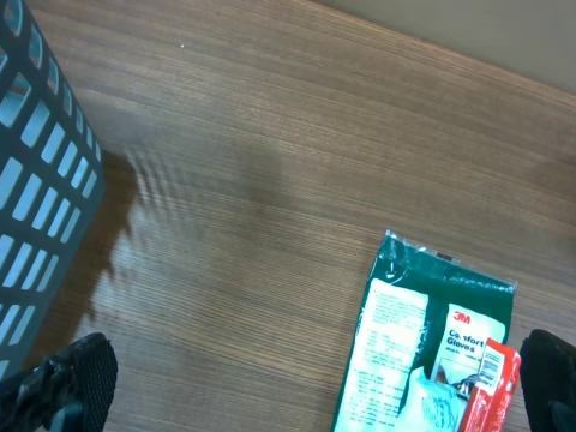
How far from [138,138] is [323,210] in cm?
18.5

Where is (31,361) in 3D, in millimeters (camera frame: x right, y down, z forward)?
(-196, 112, 313)

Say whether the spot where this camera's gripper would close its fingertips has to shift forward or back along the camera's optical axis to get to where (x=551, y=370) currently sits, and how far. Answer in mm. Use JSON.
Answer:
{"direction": "back", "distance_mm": 20}

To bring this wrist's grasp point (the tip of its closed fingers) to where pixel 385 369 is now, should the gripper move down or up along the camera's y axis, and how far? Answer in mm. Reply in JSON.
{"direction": "down", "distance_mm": 91}

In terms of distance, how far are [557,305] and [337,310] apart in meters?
0.216

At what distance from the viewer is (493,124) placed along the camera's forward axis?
408 millimetres

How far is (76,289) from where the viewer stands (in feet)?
1.087

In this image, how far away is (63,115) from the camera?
0.809 feet

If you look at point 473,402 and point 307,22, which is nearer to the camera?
point 473,402

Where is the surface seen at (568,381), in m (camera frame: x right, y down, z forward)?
(0.051, 0.030, 0.066)

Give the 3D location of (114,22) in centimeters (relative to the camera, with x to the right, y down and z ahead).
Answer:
(-17.6, -19.8, 41.1)

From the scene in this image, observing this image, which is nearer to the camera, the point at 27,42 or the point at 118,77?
the point at 27,42

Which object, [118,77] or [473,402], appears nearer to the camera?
[473,402]

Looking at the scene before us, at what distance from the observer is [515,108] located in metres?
0.417

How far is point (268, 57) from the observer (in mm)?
412

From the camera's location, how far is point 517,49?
15.96 inches

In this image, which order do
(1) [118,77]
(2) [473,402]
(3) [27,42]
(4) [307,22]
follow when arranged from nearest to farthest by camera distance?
1. (3) [27,42]
2. (2) [473,402]
3. (1) [118,77]
4. (4) [307,22]

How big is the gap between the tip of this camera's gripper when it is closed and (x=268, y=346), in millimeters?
245

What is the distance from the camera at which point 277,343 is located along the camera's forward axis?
1.076 ft

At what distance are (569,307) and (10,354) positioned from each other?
466 mm

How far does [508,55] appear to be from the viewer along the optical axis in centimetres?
41.8

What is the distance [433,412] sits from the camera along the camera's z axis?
0.300 m

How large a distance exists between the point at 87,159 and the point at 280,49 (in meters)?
0.229

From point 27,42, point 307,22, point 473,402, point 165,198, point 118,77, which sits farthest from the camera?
point 307,22

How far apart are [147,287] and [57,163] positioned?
4.97 inches

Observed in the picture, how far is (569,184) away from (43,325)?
515 mm

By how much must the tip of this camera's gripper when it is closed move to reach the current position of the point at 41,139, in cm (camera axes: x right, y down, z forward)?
(-14.6, -7.7, 13.6)
